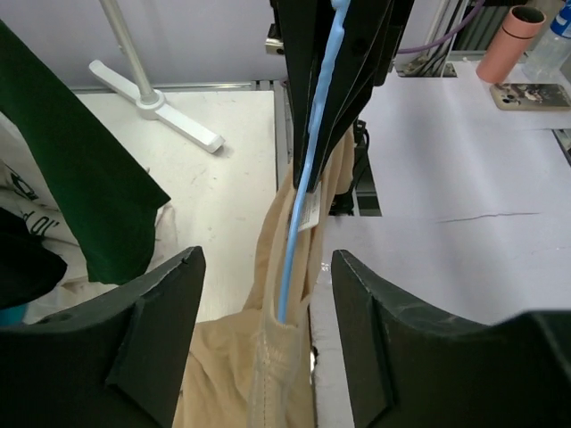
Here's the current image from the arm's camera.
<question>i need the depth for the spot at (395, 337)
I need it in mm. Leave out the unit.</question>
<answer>64</answer>
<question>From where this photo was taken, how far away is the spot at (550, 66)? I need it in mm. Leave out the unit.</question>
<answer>729</answer>
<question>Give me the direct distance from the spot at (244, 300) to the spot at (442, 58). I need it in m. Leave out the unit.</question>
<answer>0.657</answer>
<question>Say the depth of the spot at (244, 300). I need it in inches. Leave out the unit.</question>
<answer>19.4</answer>
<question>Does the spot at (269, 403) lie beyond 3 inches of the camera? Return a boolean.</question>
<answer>True</answer>
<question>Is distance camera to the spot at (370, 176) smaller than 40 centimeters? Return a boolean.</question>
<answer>False</answer>
